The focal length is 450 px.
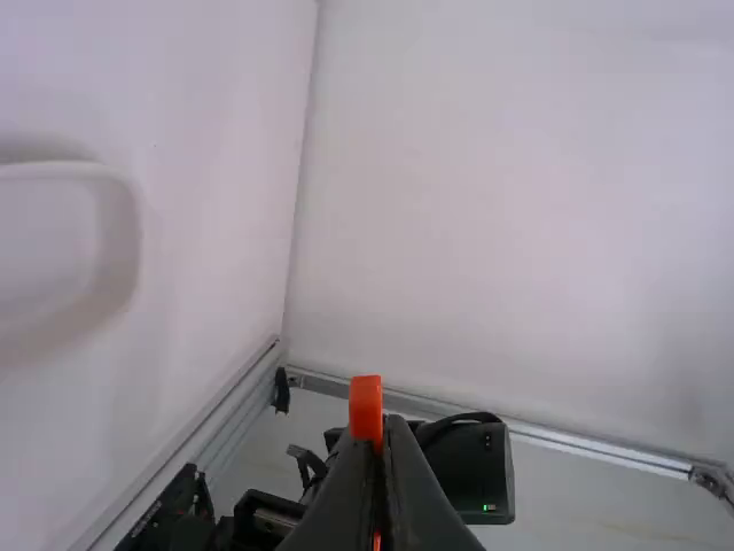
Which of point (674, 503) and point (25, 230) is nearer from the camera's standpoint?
point (25, 230)

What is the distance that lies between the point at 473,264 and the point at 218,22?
636 millimetres

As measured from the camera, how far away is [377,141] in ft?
3.00

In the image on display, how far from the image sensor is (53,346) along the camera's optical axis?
1.115ft

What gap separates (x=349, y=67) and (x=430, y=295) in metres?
0.50

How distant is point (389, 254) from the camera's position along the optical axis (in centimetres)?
97.2

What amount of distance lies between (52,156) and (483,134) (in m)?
0.73

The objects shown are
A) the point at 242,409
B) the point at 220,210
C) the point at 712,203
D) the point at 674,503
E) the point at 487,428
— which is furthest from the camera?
the point at 674,503

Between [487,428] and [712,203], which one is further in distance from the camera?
[712,203]

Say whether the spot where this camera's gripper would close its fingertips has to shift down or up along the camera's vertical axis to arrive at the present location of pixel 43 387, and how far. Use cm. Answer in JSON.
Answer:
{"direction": "down", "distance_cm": 5.8}

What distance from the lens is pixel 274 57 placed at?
0.70 metres

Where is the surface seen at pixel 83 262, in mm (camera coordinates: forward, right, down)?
(390, -259, -16)

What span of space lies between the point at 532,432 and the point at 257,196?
0.76 meters

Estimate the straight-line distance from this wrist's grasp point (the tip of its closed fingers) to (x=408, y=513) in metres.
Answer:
0.04

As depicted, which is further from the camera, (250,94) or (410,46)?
(410,46)

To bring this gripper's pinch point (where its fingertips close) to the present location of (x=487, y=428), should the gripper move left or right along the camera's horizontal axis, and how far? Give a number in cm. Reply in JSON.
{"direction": "right", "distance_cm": 7.0}

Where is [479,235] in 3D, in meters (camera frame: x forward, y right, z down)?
(0.931, 0.214, -0.091)

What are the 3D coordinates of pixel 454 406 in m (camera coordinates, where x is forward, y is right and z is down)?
(1.014, 0.176, 0.288)

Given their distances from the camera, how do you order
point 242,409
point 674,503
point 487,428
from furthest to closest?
point 674,503 → point 242,409 → point 487,428

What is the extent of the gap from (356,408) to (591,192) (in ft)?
3.02

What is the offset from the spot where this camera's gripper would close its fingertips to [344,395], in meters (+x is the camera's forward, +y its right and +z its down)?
(0.940, -0.075, 0.232)

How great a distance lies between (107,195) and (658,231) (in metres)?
0.93

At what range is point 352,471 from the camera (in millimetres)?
69

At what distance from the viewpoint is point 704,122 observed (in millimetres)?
819

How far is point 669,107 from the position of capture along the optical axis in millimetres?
819

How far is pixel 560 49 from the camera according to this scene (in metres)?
0.82

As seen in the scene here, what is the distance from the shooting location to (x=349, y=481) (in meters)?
0.07
